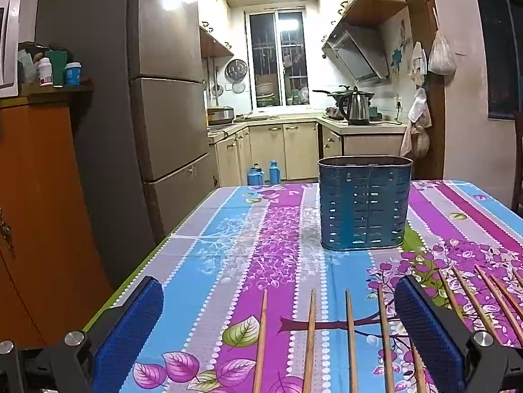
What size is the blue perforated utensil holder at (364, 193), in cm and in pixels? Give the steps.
Physical size ≈ 15.9 cm
Edge pixels: (365, 156), (366, 248)
Apparent size = √((366 - 365)² + (248 - 156)²) = 92 px
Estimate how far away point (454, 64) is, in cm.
129.6
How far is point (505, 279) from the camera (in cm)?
31.4
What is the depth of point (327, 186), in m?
0.447
